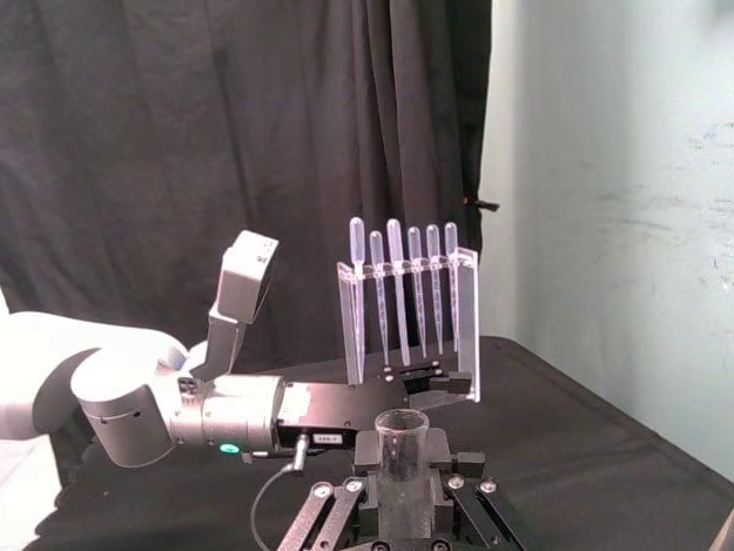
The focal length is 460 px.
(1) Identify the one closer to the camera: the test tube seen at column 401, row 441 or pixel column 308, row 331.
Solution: the test tube seen at column 401, row 441
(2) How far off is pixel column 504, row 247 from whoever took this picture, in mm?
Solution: 1357 millimeters
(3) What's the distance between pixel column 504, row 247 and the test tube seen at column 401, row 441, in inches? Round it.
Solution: 50 inches
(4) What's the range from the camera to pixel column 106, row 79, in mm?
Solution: 1060 millimeters
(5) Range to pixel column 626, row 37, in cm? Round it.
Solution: 81 centimeters
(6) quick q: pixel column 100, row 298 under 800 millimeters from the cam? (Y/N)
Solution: N
